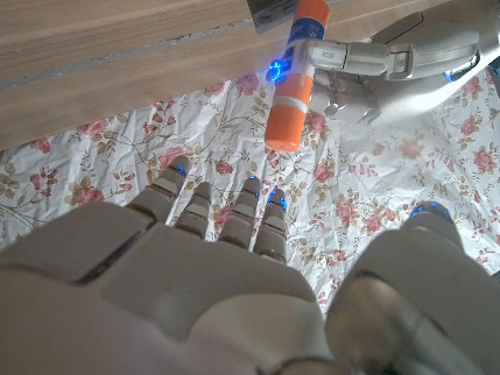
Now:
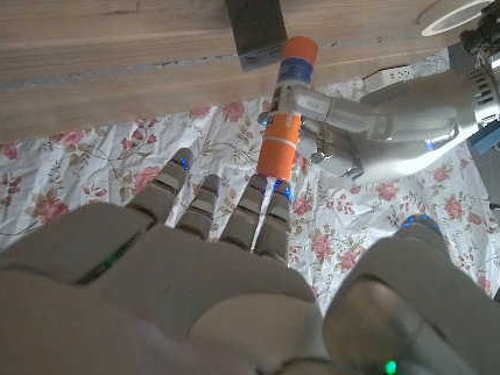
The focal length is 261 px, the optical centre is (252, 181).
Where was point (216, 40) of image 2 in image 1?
[227, 5]
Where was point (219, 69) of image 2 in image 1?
[232, 38]
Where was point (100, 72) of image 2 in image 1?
[119, 54]
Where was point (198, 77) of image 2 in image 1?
[212, 49]
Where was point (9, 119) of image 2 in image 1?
[42, 111]
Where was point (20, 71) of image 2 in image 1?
[48, 61]
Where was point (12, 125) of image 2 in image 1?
[44, 117]
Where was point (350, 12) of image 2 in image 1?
out of view
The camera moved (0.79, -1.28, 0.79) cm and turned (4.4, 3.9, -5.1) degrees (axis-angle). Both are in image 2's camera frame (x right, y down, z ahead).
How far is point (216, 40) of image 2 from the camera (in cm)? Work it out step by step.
In image 1: (227, 5)
Lens distortion: small, but non-square pixels can throw off triangulation
Depth by eye ≈ 28.1 cm
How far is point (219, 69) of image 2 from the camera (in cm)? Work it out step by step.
In image 1: (232, 38)
Lens distortion: small, but non-square pixels can throw off triangulation
Depth by eye ≈ 34.9 cm
